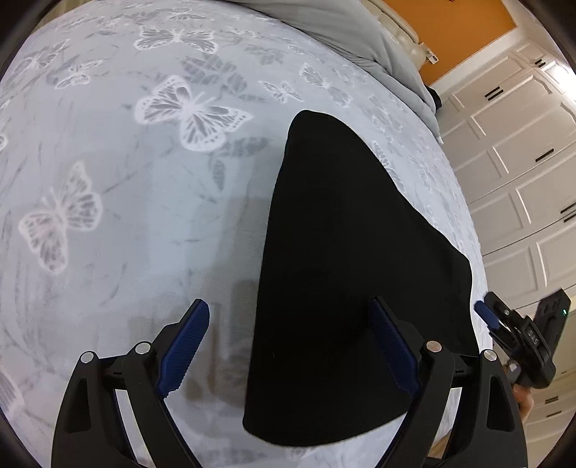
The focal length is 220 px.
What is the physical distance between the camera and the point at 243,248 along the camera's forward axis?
0.156 metres

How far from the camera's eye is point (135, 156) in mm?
131

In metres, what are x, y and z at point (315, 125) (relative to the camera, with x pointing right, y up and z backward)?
(0.023, 0.104, -0.179)

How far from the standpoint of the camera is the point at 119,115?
0.426 feet

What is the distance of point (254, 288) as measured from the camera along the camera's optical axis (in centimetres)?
14.9

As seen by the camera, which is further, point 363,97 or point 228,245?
point 363,97

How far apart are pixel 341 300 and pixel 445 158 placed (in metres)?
1.142

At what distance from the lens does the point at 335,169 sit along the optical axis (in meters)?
0.158

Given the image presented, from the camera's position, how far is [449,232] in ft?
1.420

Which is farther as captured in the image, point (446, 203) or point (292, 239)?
point (446, 203)

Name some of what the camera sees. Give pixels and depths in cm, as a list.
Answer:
- butterfly-print bed cover [108,187]: 11.4 cm

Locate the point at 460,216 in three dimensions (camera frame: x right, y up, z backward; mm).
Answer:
(581, 88, -589)

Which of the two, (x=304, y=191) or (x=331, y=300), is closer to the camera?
(x=331, y=300)

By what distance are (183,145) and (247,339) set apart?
15.6cm

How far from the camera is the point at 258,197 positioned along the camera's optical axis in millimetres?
178

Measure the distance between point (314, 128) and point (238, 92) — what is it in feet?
0.393

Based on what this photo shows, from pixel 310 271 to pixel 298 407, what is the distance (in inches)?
3.22

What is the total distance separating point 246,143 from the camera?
19.2 cm
